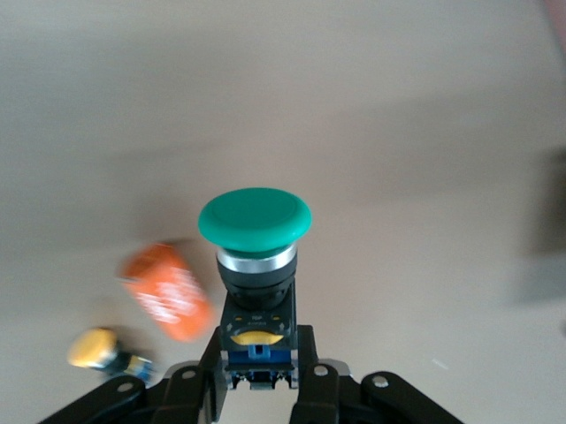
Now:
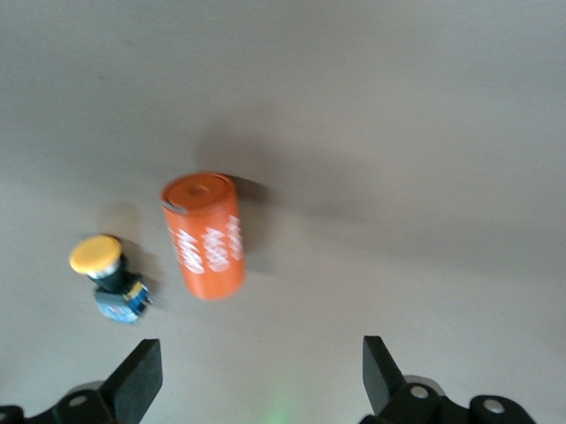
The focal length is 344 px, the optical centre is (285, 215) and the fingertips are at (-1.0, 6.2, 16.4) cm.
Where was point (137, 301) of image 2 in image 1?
[143, 374]
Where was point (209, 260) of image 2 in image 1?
[178, 308]
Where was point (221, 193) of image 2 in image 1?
[157, 253]
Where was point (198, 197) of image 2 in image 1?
[142, 264]
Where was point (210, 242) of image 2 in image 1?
[169, 294]
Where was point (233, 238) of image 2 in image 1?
[186, 285]
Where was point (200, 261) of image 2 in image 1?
[172, 312]
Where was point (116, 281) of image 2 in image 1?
[118, 363]
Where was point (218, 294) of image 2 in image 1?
[200, 331]
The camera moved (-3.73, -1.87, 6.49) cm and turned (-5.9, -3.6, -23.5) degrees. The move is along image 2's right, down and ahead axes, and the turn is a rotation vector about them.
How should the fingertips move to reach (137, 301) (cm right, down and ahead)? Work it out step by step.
In image 1: (143, 374)
Lens distortion: small
Corrected for the turn = (143, 374) rotated by (5.9, 3.6, 23.5) degrees = (130, 270)
Shift in y = 270 - 301 = -31 px
Pixels from centre = 270 - 215 = 55 px
Depth = (focal length * move down - pixels from centre * move ahead) / shift = (344 * (-1.87) - 55 * 6.49) / (-31) = (-643.28 - 356.95) / (-31) = -1000.23 / (-31) = 32.3 cm
Right of the camera = (x - centre x) * depth / focal length = (137 - 285) * 32.3 / 344 = -13.9 cm
Down from the camera = (y - centre y) * depth / focal length = (301 - 215) * 32.3 / 344 = 8.1 cm
From the fingertips = (right, down, depth) - fingertips = (-13.9, 8.1, 32.3) - (-1.0, 6.2, 16.4) = (-12.9, 1.9, 15.9) cm
Between the fingers? no
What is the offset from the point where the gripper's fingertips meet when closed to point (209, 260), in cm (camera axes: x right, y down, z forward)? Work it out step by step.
In image 1: (178, 308)
Lens distortion: small
Corrected for the turn = (178, 308) rotated by (5.9, 3.6, 23.5) degrees = (182, 227)
Shift in y = 227 - 260 = -33 px
Pixels from centre = 227 - 215 = 12 px
Depth = (focal length * move down - pixels from centre * move ahead) / shift = (344 * (-1.87) - 12 * 6.49) / (-33) = (-643.28 - 77.88) / (-33) = -721.16 / (-33) = 21.9 cm
Right of the camera = (x - centre x) * depth / focal length = (209 - 285) * 21.9 / 344 = -4.8 cm
Down from the camera = (y - centre y) * depth / focal length = (260 - 215) * 21.9 / 344 = 2.9 cm
From the fingertips = (right, down, depth) - fingertips = (-4.8, 2.9, 21.9) - (-1.0, 6.2, 16.4) = (-3.8, -3.3, 5.5) cm
Between the fingers? no
